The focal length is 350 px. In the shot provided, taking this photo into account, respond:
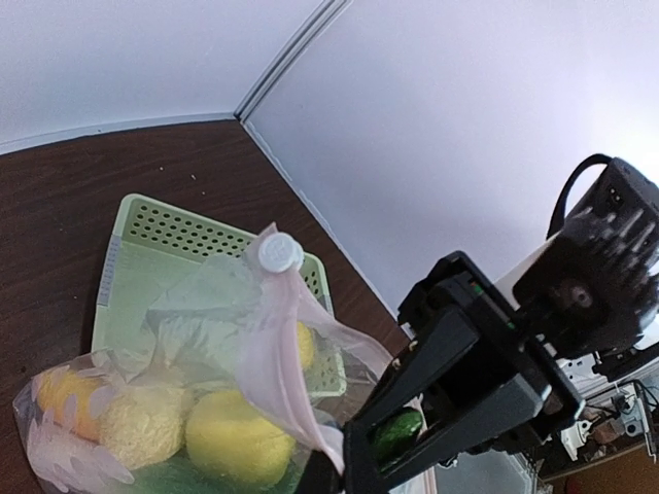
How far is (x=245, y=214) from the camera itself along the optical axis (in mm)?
581

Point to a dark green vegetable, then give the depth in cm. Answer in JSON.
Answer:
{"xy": [396, 435], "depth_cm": 11.8}

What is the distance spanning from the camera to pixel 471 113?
0.57 meters

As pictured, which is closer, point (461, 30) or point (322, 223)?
point (461, 30)

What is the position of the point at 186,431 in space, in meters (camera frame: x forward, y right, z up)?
(0.184, -0.095, -0.109)

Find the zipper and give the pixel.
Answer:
(270, 350)

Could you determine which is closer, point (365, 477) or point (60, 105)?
point (365, 477)

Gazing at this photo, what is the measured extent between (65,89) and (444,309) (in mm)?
535

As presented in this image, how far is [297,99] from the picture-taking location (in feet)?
2.30

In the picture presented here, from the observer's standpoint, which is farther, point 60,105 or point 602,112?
point 602,112

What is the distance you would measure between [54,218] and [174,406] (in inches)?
12.45

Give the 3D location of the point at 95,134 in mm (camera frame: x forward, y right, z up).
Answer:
(429, -381, 194)

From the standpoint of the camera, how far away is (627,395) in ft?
1.86

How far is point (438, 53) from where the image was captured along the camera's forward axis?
55.2cm

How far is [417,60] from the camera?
0.57 meters

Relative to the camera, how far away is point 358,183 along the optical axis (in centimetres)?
70.9

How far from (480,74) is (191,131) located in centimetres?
54.9

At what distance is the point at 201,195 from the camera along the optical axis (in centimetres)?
53.1

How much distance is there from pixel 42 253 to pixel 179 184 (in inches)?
9.91
